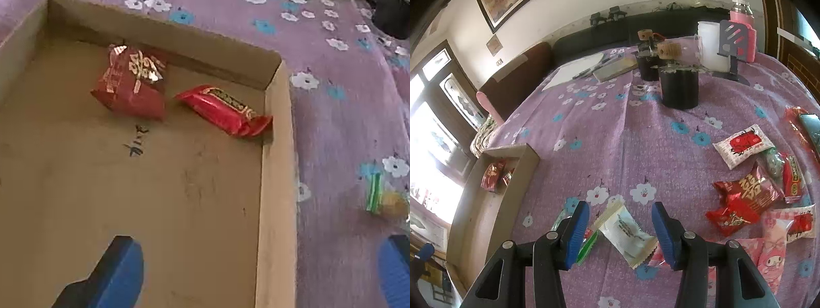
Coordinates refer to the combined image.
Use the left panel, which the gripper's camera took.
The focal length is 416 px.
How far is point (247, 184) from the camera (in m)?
0.278
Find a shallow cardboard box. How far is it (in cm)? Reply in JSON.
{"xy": [273, 229], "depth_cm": 24.2}
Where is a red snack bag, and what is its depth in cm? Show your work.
Location: (132, 81)
Edge pixels: (103, 72), (163, 95)
Size in the image = √((163 - 103)² + (95 - 72)²) = 64 px
Actual size ≈ 4.6 cm
Depth = focal length · actual size / size in the image = 416 · 4.6 / 64 = 29.9 cm
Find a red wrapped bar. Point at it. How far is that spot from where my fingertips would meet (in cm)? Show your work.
Where the fingertips would meet: pixel (259, 241), depth ≈ 13.1 cm
Red wrapped bar: pixel (224, 109), depth ≈ 29.7 cm
Ahead = object depth - fingertip depth = 29.7 - 13.1 = 16.6 cm
Right of the fingertips ≈ -2.6 cm
Down from the fingertips ≈ -5.2 cm
Total distance = √(ahead² + right² + down²) = √(16.6² + (-2.6)² + (-5.2)²) = 17.6 cm
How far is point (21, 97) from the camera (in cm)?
26.1
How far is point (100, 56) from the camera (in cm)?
31.3
